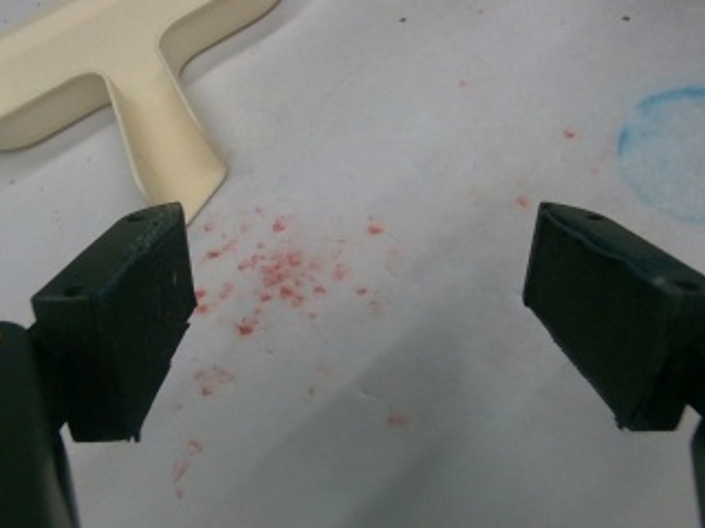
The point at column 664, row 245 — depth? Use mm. ~133 mm.
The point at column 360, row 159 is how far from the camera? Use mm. ~167 mm.
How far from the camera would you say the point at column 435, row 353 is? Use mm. ~133 mm.
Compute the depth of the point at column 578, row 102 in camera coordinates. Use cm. ~15.9 cm.
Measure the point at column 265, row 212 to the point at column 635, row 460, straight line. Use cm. ~12.7 cm.
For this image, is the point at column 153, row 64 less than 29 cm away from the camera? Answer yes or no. Yes.
